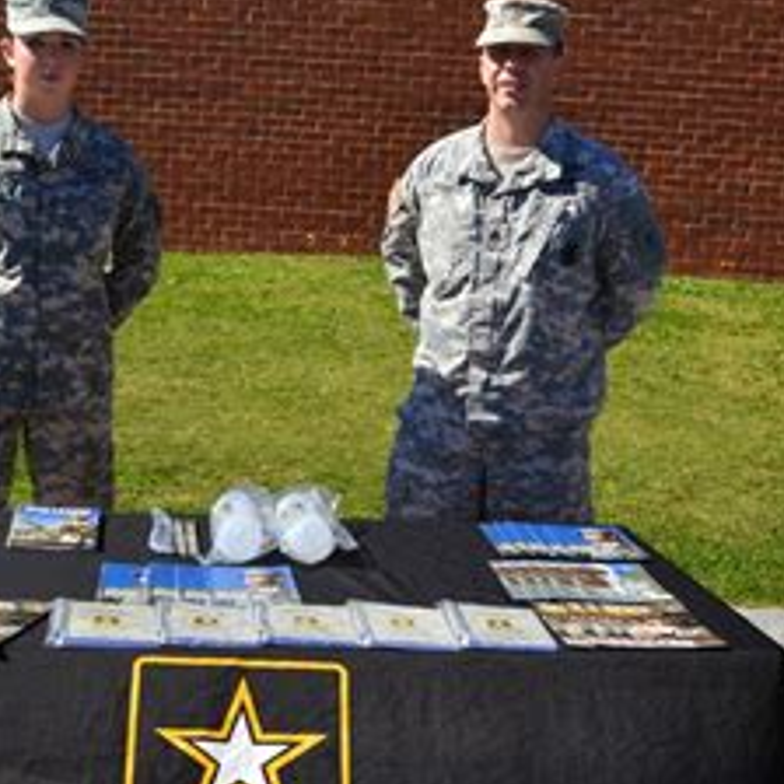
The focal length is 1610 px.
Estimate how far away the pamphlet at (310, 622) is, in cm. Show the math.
Edges: (264, 624), (364, 627)
Actual size ≈ 17.1 cm
Size in pixels = √((364 − 264)² + (627 − 624)²) = 100 px
Distance = focal length × actual size ÷ size in pixels = 1610 × 17.1 ÷ 100 = 275.3 cm
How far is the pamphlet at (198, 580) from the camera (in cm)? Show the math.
Edges: (96, 580), (296, 582)
Actual size ≈ 37.2 cm
Size in pixels = √((296 − 96)² + (582 − 580)²) = 200 px
Distance = focal length × actual size ÷ size in pixels = 1610 × 37.2 ÷ 200 = 299.5 cm
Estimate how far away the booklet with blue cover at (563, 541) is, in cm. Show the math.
Edges: (484, 538), (639, 544)
Actual size ≈ 33.0 cm
Size in pixels = √((639 − 484)² + (544 − 538)²) = 155 px
Distance = focal length × actual size ÷ size in pixels = 1610 × 33.0 ÷ 155 = 342.8 cm
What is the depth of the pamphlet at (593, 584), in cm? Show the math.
Edges: (498, 581), (659, 582)
Actual size ≈ 31.3 cm
Size in pixels = √((659 − 498)² + (582 − 581)²) = 161 px
Distance = focal length × actual size ÷ size in pixels = 1610 × 31.3 ÷ 161 = 313.0 cm
